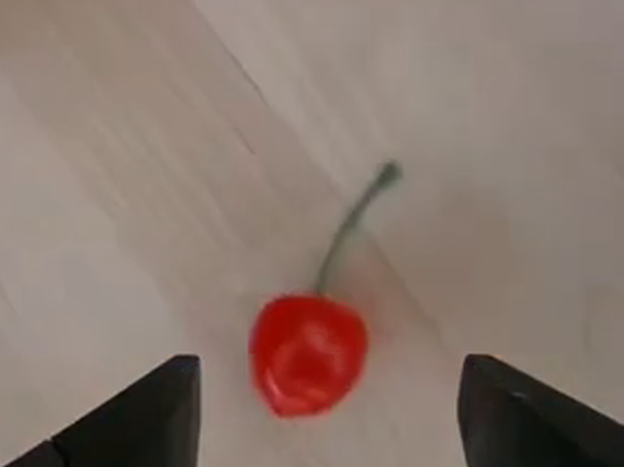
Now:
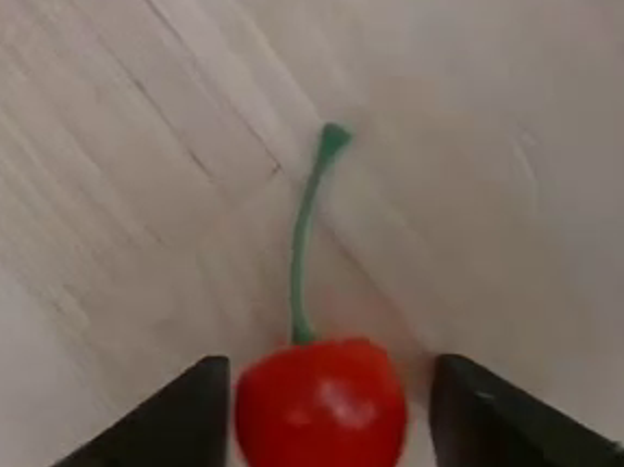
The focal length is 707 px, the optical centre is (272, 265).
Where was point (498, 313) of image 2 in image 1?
[483, 298]
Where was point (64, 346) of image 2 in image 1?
[174, 314]
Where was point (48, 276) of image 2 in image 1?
[167, 264]
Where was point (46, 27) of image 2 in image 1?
[178, 92]
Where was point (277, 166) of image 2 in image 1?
[330, 190]
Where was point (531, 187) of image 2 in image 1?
[506, 209]
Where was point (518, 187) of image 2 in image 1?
[496, 208]
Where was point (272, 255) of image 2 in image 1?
[324, 252]
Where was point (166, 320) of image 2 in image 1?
[248, 297]
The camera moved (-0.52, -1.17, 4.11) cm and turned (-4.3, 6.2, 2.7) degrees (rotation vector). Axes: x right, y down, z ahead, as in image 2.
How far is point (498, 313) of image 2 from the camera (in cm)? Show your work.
Same point in image 1: (483, 298)
Lens distortion: small
Corrected for the turn = (483, 298) rotated by (4.3, -6.2, -2.7) degrees = (402, 237)
Disparity in x = 402 - 498 = -96 px
Pixels from centre = 402 - 272 = 130 px
Depth = (focal length × move right - pixels from centre × move ahead) / disparity = (707 × (-0.52) - 130 × 4.11) / (-96) = (-367.64 - 534.3) / (-96) = -901.94 / (-96) = 9.4 cm
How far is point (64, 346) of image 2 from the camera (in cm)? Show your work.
Same point in image 1: (174, 314)
Lens distortion: small
Corrected for the turn = (174, 314) rotated by (4.3, -6.2, -2.7) degrees = (96, 268)
Disparity in y = 268 - 346 = -78 px
Pixels from centre = 268 - 265 = 3 px
Depth = (focal length × move down - pixels from centre × move ahead) / disparity = (707 × (-1.17) - 3 × 4.11) / (-78) = (-827.19 - 12.33) / (-78) = -839.52 / (-78) = 10.8 cm
